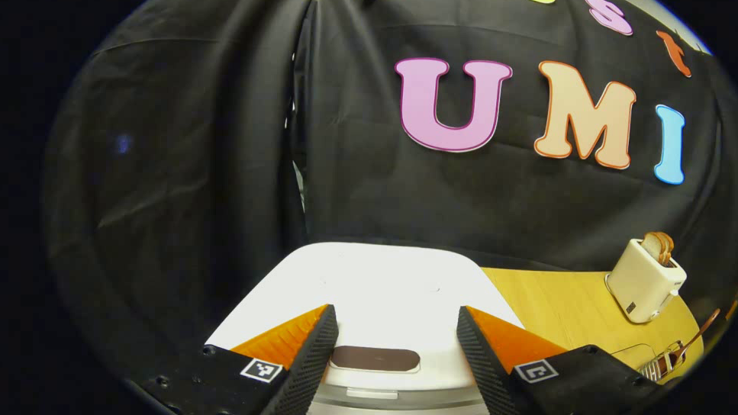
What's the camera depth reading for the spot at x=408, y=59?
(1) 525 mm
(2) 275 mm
(1) 525 mm
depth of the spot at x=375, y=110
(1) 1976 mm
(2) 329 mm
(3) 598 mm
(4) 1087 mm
(3) 598 mm
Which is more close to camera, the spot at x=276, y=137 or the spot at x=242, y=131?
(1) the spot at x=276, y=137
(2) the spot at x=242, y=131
(2) the spot at x=242, y=131
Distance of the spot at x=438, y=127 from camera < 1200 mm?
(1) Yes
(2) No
(1) Yes
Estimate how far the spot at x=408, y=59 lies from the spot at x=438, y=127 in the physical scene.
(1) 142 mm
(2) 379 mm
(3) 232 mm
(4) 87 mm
(3) 232 mm
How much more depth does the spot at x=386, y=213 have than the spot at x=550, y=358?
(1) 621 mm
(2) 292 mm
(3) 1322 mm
(1) 621 mm
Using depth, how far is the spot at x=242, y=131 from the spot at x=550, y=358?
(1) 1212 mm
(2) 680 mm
(2) 680 mm
